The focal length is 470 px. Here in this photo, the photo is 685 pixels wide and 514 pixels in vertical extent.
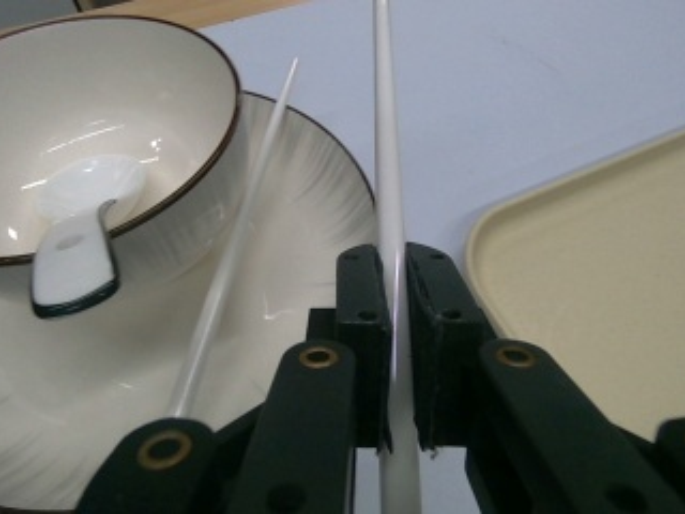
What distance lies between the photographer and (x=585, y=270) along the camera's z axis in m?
0.199

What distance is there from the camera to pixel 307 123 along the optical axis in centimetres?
20.9

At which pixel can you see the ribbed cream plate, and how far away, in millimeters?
(309,202), 208 millimeters

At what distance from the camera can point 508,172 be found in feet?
0.765

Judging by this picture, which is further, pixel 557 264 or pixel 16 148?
pixel 557 264

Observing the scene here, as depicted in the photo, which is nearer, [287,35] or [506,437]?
[506,437]

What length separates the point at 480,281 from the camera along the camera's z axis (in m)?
0.194

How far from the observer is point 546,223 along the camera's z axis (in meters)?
0.213

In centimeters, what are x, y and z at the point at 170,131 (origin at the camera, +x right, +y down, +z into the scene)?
(-7.3, -5.3, 19.7)

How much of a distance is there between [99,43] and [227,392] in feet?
0.466

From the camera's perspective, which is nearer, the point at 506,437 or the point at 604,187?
the point at 506,437

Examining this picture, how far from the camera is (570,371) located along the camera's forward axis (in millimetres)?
175

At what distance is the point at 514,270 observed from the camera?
199mm

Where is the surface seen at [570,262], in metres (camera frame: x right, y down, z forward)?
(0.099, 0.002, 0.201)

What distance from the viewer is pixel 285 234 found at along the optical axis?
20.3cm

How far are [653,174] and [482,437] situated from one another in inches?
8.63

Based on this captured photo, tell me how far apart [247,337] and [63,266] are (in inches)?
3.43

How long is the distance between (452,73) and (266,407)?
0.862 feet
